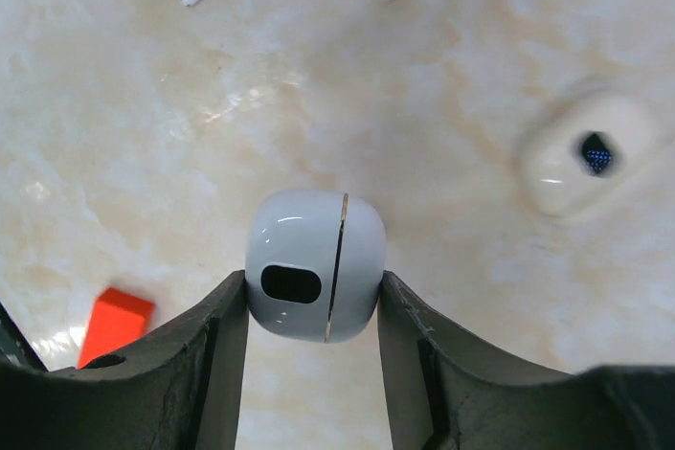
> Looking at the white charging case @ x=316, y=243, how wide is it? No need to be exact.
Around 42 millimeters across.
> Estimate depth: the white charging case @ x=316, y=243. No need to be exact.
Roughly 122 millimeters from the viewpoint.
